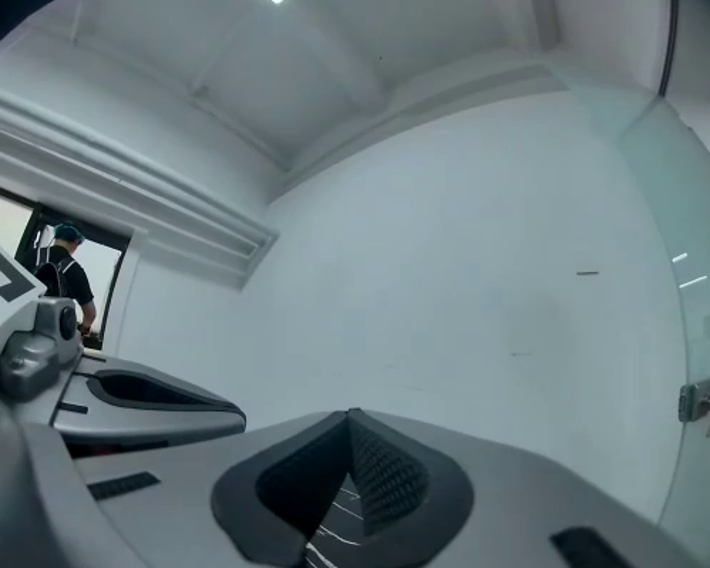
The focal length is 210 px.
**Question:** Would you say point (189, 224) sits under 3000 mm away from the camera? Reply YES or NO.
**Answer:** YES

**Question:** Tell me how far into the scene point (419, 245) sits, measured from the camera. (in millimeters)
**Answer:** The depth is 985 mm.

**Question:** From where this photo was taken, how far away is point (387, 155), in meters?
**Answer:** Approximately 1.315 m.

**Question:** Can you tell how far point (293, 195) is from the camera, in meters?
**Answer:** About 1.855 m.

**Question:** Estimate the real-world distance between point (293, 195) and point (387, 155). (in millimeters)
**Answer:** 936 mm or so.

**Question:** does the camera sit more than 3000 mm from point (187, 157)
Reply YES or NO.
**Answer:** NO

